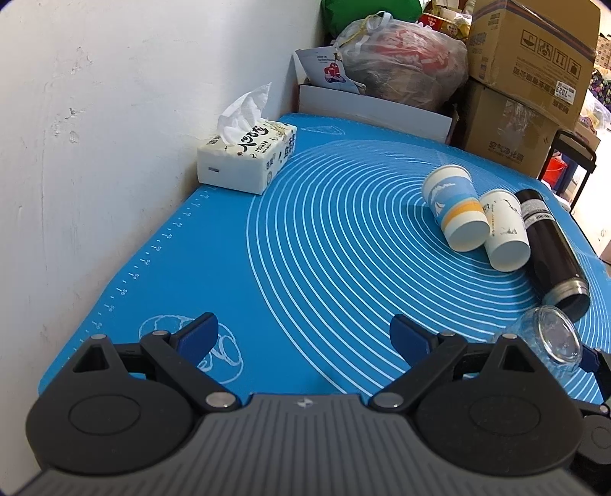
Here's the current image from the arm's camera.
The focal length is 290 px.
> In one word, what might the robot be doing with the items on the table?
Tidying
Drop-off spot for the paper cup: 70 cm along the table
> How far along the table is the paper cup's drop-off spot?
The drop-off spot is 70 cm along the table.
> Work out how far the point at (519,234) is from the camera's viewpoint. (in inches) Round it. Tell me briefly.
Depth: 9 inches.
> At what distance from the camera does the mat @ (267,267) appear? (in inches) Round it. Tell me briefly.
10 inches from the camera.
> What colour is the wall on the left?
The wall on the left is white.
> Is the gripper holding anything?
No, there is nothing between the gripper's fingers.
